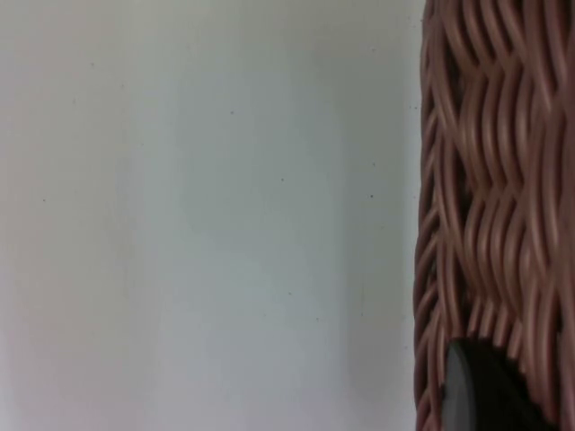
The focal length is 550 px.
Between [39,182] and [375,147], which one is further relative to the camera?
[375,147]

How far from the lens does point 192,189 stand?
0.25m

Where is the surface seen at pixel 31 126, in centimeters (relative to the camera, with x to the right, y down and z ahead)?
(-10.3, -4.0, 22.1)

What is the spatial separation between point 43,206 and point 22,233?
0.044ft

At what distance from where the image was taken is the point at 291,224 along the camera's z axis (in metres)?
0.28

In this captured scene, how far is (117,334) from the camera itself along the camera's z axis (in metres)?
0.24

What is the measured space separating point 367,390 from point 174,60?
200mm

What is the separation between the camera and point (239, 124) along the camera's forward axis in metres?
0.26

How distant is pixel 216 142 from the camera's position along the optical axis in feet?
0.84

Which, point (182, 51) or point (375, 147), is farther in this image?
point (375, 147)

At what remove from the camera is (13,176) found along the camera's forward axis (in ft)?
0.72

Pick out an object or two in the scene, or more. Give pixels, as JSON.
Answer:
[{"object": "woven wall", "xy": [494, 180]}]

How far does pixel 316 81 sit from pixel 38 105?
13.1 cm

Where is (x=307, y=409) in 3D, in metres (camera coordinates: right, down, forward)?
(0.009, 0.097, 0.291)

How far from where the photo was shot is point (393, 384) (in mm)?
318

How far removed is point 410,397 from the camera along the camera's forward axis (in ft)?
1.07

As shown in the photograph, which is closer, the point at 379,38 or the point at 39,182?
the point at 39,182

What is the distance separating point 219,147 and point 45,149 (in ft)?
0.24
